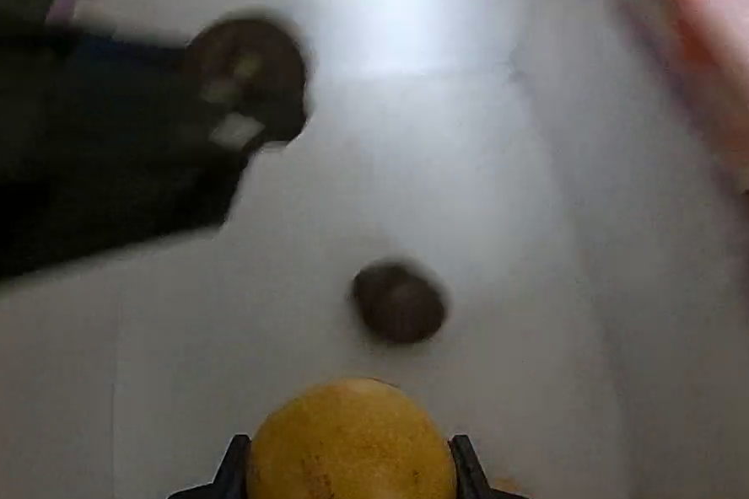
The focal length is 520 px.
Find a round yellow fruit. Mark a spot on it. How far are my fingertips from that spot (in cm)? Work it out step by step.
Where the fingertips would meet: at (355, 465), depth: about 12.9 cm
Round yellow fruit: at (352, 493), depth: about 9.2 cm
Ahead = object depth - fingertip depth = 9.2 - 12.9 = -3.7 cm
Right of the fingertips: about -0.1 cm
Down from the fingertips: about -0.5 cm
Distance = sqrt(ahead^2 + right^2 + down^2) = sqrt((-3.7)^2 + (-0.1)^2 + (-0.5)^2) = 3.7 cm
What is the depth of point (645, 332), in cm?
19.8
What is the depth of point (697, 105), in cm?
14.4
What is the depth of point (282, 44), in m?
0.141
